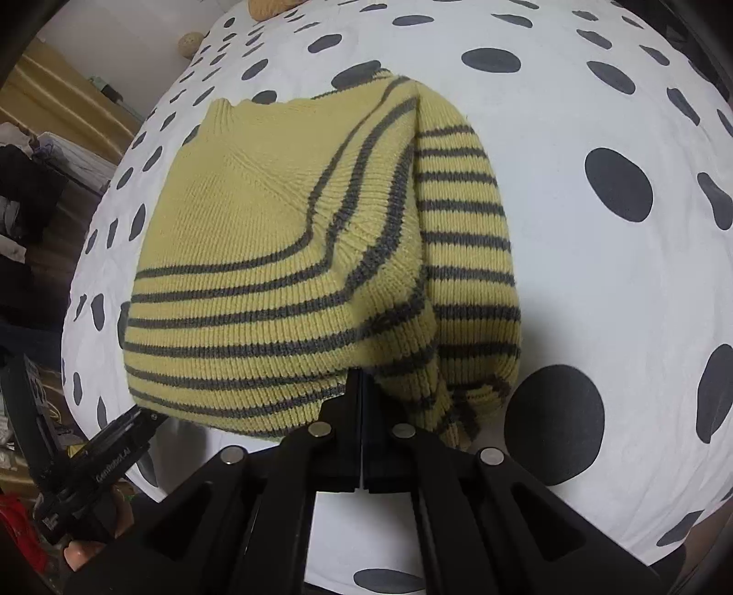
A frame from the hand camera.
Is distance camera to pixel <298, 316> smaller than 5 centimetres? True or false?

false

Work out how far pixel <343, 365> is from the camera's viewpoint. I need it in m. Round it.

The depth of pixel <343, 365> is 0.11 metres.

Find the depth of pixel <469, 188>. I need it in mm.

Measured from the camera, pixel <469, 188> is 112 millimetres away.

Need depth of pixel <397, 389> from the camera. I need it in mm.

The distance from the camera to pixel <397, 389> is 90 millimetres.

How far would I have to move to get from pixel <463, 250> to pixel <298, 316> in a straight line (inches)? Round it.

Measured point to point, pixel <463, 250> and pixel <298, 316> are 3 inches apart.

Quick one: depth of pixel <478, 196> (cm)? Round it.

Seen from the camera, pixel <478, 196> lies at a depth of 11 centimetres.

